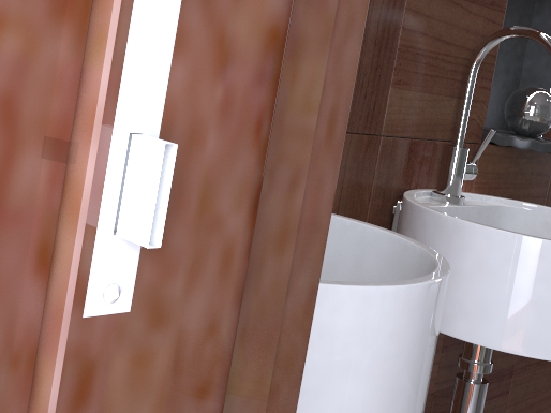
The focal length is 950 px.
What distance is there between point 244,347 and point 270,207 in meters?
0.05

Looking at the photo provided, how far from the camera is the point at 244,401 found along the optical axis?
0.34 m

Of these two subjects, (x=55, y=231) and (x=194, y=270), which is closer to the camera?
(x=55, y=231)

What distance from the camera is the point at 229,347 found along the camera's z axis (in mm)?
288

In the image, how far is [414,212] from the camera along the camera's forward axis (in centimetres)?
143

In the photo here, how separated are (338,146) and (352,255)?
0.84m

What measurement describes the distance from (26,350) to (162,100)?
7cm

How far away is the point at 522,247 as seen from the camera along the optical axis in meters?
1.30

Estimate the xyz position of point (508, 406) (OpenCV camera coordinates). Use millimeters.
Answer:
(505, 430, 2068)

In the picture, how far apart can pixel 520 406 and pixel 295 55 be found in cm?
194

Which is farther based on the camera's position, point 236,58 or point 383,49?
point 383,49

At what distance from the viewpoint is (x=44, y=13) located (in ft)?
0.74

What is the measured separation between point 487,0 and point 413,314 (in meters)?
0.91

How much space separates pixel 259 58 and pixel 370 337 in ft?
2.06

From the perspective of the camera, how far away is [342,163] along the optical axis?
4.74 ft

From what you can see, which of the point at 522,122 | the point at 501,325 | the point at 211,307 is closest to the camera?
the point at 211,307

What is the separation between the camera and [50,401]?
0.80 ft

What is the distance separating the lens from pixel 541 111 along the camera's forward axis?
1778 mm

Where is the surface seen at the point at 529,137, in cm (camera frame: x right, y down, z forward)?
(49, -13, 181)

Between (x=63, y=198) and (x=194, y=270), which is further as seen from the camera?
(x=194, y=270)

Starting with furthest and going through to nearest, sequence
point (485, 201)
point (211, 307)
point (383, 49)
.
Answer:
point (485, 201)
point (383, 49)
point (211, 307)

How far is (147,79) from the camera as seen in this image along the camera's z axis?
0.24 metres

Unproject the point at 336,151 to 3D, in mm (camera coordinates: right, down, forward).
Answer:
(23, -20, 355)
